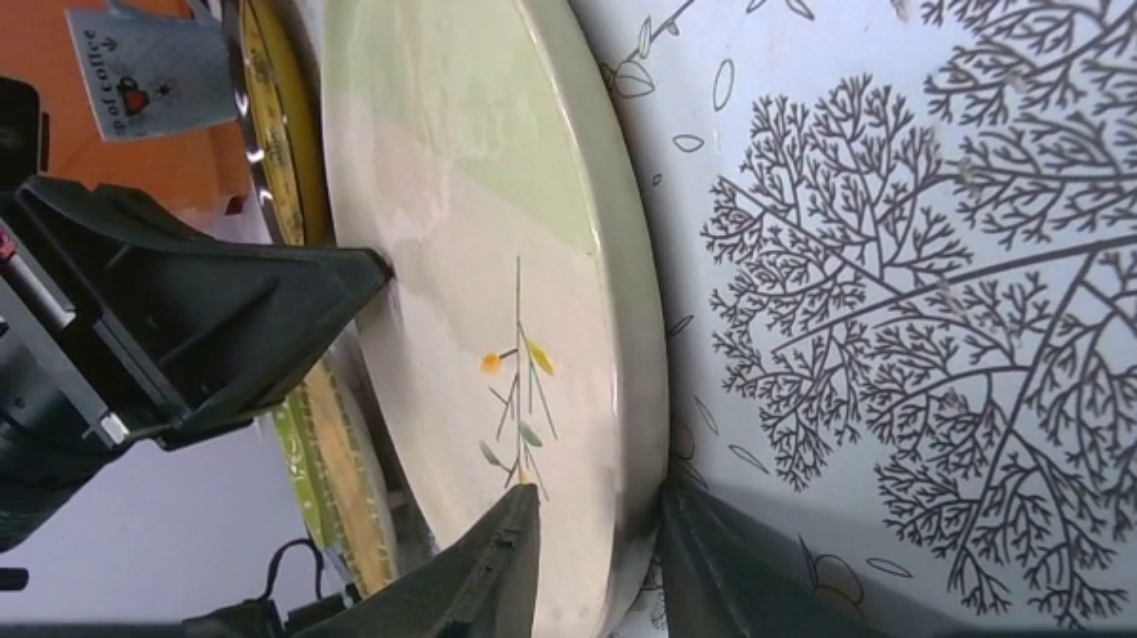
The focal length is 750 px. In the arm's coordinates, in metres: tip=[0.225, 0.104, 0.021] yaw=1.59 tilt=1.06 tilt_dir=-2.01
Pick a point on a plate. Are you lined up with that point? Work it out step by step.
Plate: pixel (479, 158)
Going straight down, the gripper lands at: (621, 491)
Gap right in the picture ≈ -0.066 m
Gap up in the picture ≈ 0.056 m
Picture right, in the arm's axes = (cos(yaw), sin(yaw)) = (cos(1.59), sin(1.59)) = (-0.019, 1.000)
Picture up, in the arm's axes = (-sin(yaw), cos(yaw)) = (-1.000, -0.019)
Move = gap right × picture right + gap up × picture up = -0.066 × (-0.019, 1.000) + 0.056 × (-1.000, -0.019) = (-0.055, -0.067) m
New position = tip + move = (0.225, 0.104) + (-0.055, -0.067) = (0.170, 0.037) m
Length of the move = √((-0.055)² + (-0.067)²) = 0.087 m
Lined up (within 0.02 m)? 0.087 ≥ 0.02, so no
